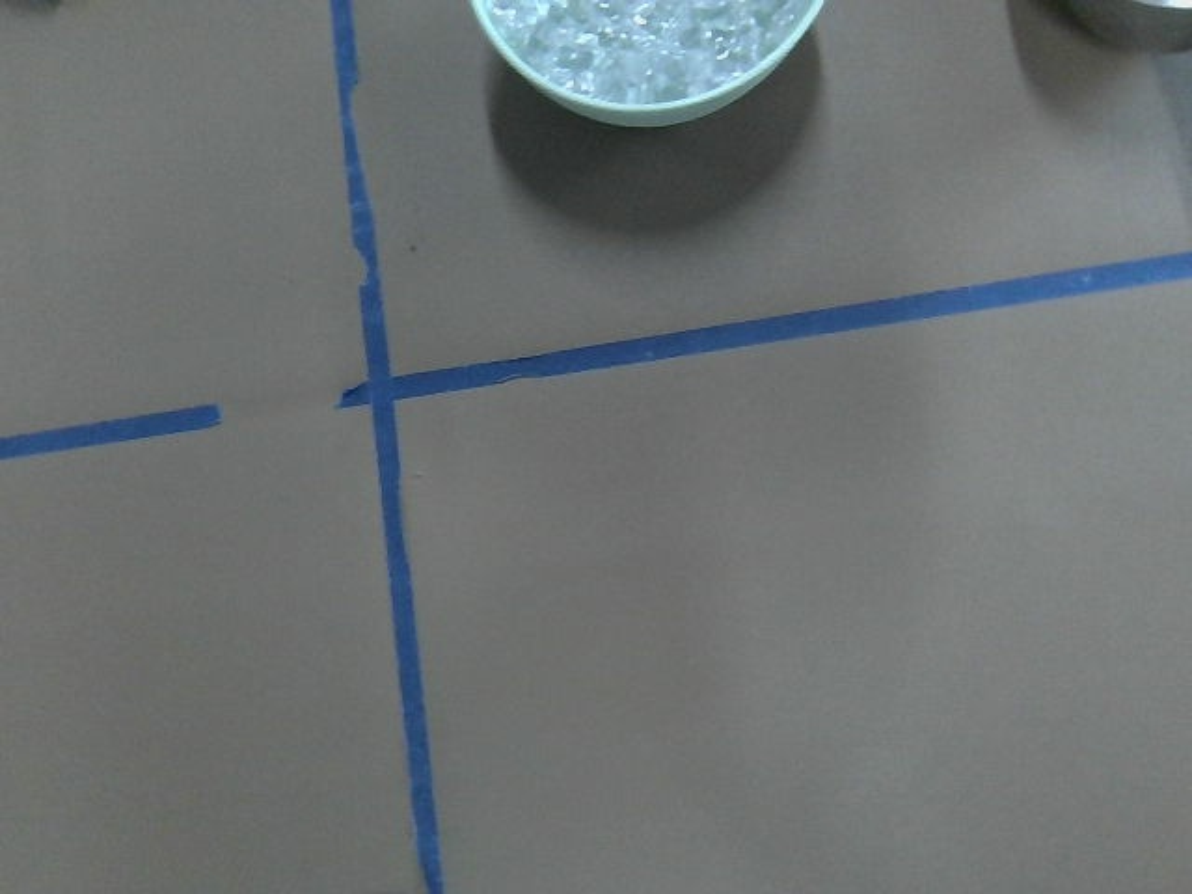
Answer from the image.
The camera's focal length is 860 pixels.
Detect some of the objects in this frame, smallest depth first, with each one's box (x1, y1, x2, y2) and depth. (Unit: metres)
1. light green bowl: [471, 0, 825, 127], 0.312 m
2. blue tape: [339, 251, 1192, 408], 0.351 m
3. blue tape: [330, 0, 443, 894], 0.366 m
4. blue tape: [0, 404, 222, 460], 0.371 m

